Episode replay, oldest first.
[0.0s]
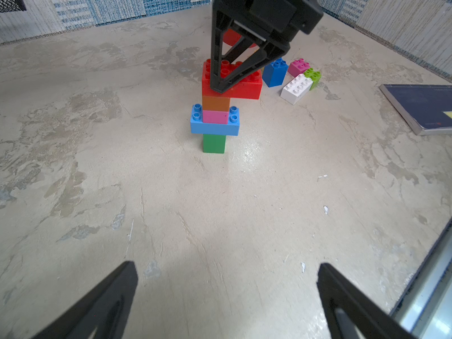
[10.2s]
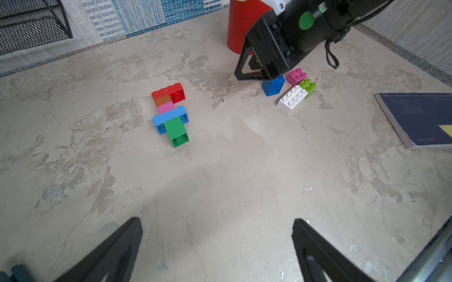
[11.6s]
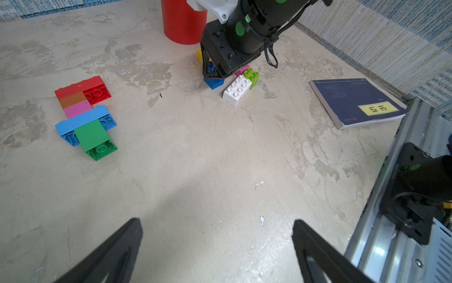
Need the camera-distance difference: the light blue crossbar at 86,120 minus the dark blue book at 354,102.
approx. -14.8 cm
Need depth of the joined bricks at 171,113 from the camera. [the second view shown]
approx. 29.8 cm
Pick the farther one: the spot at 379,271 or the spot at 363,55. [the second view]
the spot at 363,55
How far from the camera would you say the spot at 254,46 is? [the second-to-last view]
approx. 20.0 cm
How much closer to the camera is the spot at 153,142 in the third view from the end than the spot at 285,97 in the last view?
7.1 cm
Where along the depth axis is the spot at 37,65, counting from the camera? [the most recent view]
approx. 29.0 cm
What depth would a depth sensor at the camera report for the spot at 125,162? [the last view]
approx. 23.2 cm
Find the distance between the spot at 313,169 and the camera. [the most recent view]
approx. 28.0 cm
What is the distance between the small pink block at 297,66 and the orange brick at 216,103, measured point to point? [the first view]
approx. 26.3 cm
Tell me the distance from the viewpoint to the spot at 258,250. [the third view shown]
approx. 20.8 cm
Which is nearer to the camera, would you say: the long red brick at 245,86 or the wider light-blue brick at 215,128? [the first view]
the long red brick
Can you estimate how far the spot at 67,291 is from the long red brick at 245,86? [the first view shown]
approx. 26.2 cm
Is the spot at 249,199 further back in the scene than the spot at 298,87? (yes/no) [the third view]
no
